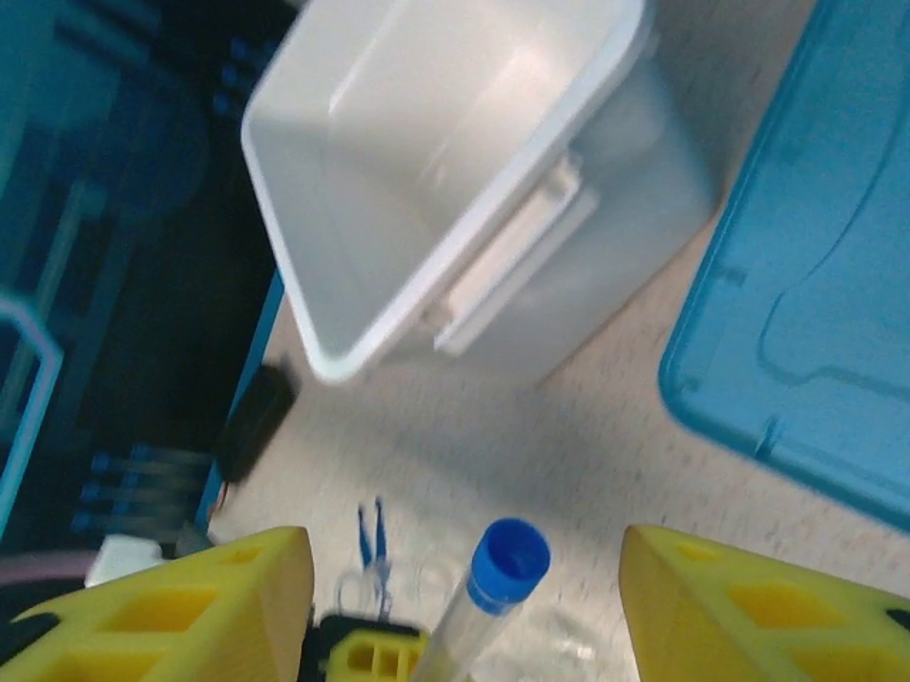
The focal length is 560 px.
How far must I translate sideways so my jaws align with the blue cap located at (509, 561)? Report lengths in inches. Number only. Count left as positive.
-0.4
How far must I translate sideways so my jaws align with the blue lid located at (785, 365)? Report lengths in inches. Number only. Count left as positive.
-6.8
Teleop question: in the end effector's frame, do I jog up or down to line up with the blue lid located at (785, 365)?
down
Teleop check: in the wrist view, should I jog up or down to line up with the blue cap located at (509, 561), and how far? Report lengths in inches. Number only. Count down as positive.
0.8
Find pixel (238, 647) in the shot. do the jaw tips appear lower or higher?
higher
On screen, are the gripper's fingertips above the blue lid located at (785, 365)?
no
